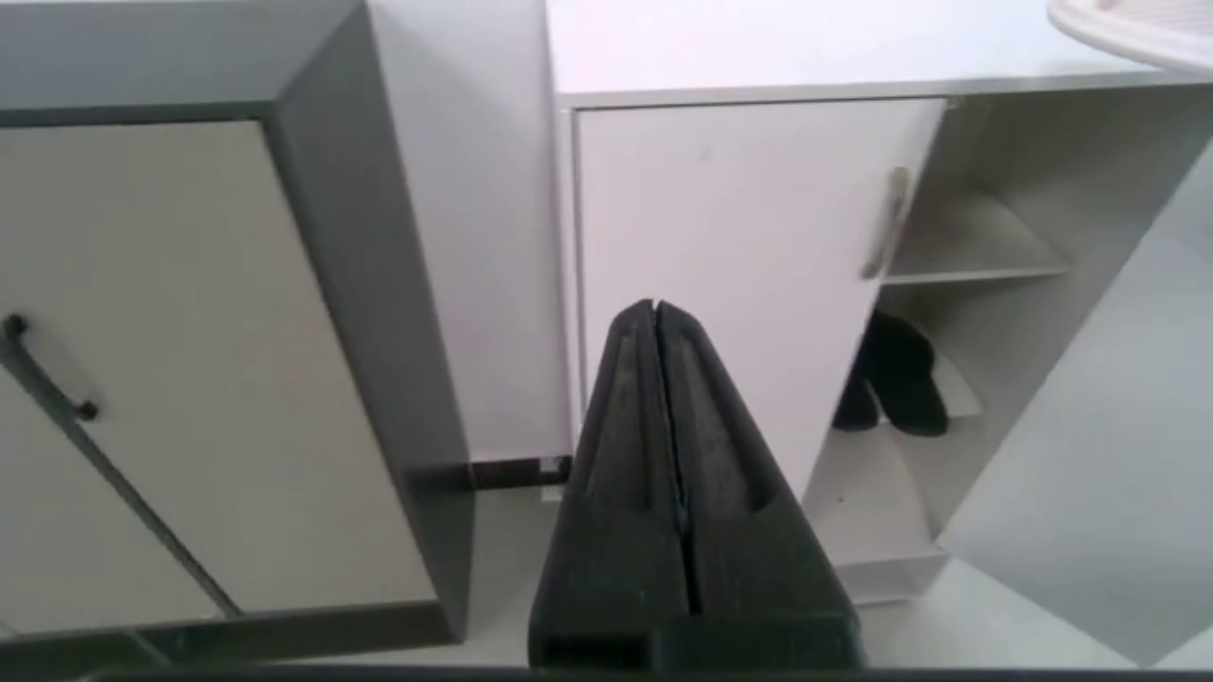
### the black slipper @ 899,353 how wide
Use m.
I'd estimate 0.081 m.

